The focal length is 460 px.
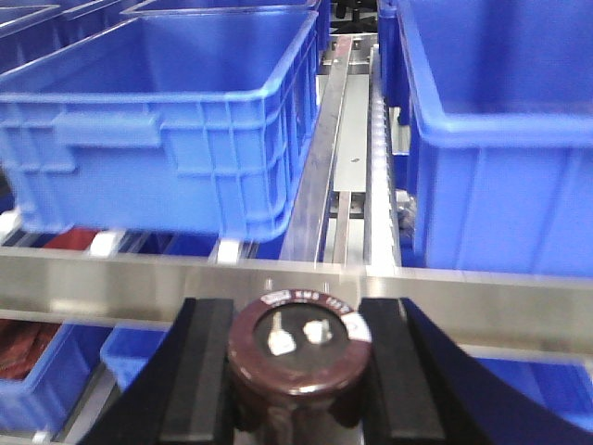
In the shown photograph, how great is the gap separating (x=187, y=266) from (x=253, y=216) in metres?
0.083

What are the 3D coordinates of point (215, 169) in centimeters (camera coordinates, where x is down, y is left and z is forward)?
(-3.7, 8.0, 45.6)

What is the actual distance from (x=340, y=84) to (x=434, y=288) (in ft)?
1.697

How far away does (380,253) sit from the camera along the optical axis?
45.3 centimetres

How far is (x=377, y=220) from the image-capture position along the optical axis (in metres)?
0.508

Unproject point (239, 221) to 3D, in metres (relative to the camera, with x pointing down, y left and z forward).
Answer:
(0.015, 0.059, 0.479)

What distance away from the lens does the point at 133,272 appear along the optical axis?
18.35 inches

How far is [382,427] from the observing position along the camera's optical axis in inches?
3.11

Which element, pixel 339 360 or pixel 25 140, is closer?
pixel 339 360

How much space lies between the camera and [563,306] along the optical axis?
405 mm

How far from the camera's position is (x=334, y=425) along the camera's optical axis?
0.093 meters

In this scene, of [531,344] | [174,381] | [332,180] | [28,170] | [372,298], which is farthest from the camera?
[332,180]

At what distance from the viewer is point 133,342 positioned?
866 millimetres

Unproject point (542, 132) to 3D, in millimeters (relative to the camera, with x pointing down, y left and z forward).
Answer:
(-52, -172, 323)

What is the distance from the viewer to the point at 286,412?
86 millimetres

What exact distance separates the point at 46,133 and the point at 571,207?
477mm

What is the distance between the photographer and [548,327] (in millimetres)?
416

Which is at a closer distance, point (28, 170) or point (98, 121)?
point (98, 121)

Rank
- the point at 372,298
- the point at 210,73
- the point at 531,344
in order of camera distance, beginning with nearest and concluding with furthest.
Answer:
the point at 372,298 → the point at 531,344 → the point at 210,73

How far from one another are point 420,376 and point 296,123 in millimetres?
487

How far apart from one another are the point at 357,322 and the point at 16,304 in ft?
1.789

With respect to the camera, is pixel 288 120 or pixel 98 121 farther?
pixel 288 120
